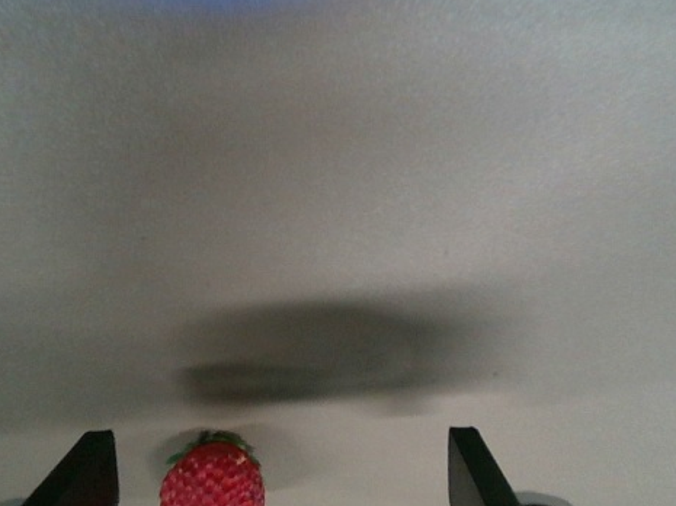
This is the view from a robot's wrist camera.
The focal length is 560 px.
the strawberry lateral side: left
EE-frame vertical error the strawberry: 13 mm down
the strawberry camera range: 158 mm
